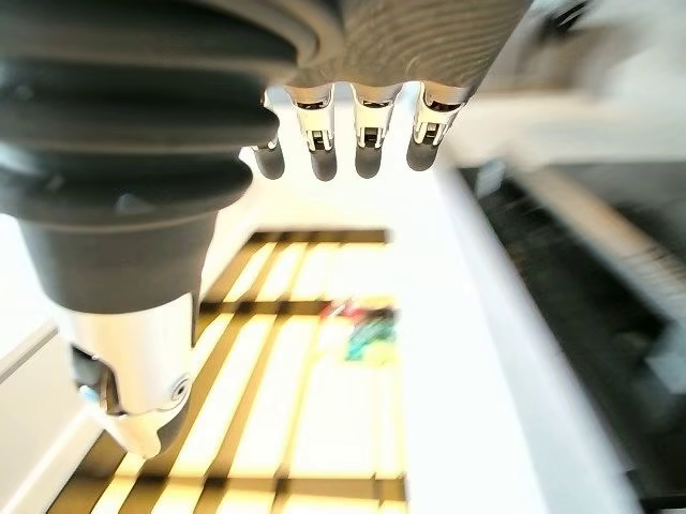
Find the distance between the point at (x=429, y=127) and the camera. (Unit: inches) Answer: The depth is 5.4 inches.
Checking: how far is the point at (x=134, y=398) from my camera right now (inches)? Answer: Roughly 2.9 inches from the viewpoint.
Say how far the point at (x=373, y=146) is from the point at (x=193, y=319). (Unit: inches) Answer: About 5.1 inches, straight-line.
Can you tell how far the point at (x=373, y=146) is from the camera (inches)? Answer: 6.7 inches from the camera.
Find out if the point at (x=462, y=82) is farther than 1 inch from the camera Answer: Yep
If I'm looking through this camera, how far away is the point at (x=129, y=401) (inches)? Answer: Estimated at 2.9 inches.
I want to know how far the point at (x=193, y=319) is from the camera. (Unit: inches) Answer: I'd estimate 3.0 inches.
